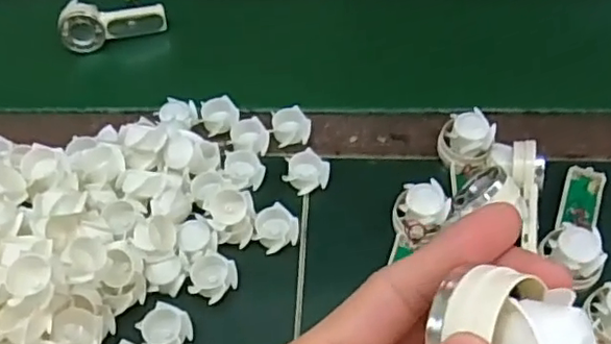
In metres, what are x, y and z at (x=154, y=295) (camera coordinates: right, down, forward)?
(-0.098, 0.080, 0.419)

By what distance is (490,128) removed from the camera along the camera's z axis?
0.45 meters

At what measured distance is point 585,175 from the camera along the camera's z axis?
0.45m

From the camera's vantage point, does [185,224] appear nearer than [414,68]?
Yes

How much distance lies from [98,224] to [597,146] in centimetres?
35.8

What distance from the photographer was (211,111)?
502 millimetres

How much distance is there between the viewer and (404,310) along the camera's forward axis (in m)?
0.19

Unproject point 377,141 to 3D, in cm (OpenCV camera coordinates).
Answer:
(5.5, -2.3, 48.8)

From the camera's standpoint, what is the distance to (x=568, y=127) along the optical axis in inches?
19.13

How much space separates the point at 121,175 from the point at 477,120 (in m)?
0.25

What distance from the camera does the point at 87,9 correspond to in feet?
1.84

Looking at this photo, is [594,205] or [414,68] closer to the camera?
[594,205]

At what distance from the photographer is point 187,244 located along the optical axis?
0.43m

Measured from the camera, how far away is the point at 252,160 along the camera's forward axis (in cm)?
47.0

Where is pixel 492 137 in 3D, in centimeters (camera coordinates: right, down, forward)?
(13.1, -2.4, 45.1)

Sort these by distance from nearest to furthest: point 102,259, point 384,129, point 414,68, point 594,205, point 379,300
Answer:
point 379,300 < point 102,259 < point 594,205 < point 384,129 < point 414,68

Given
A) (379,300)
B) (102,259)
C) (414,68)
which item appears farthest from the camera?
(414,68)

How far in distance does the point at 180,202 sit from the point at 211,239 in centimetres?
3.3

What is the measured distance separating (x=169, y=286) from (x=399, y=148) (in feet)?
0.64

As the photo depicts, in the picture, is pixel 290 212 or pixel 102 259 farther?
pixel 290 212

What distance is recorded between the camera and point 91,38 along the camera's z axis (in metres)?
0.57

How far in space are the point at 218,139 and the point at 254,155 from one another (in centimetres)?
3.8

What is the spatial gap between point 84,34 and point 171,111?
0.14 metres
